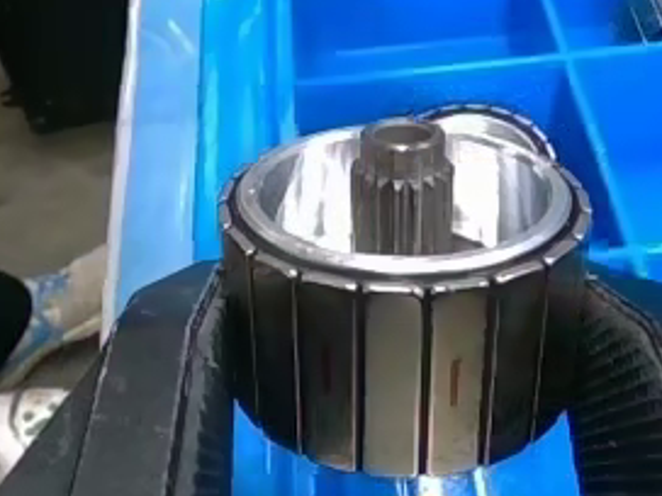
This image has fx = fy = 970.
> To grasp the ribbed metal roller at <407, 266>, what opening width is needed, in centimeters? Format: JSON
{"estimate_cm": 3.2}
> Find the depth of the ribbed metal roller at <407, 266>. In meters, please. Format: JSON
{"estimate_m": 0.081}
